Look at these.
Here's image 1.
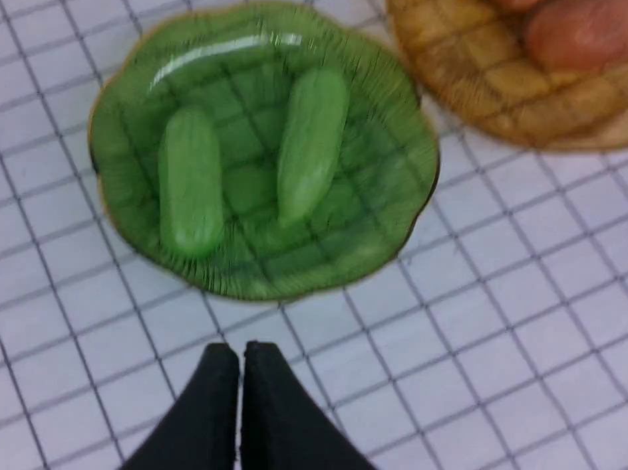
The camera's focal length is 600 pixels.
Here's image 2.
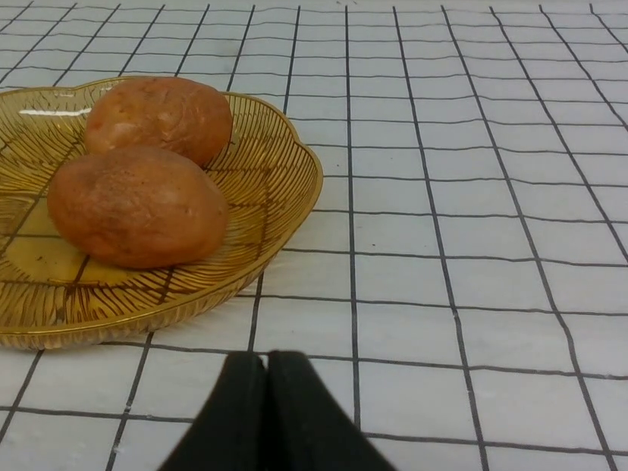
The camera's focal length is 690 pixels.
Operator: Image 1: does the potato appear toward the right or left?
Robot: right
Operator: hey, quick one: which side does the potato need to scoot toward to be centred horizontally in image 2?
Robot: right
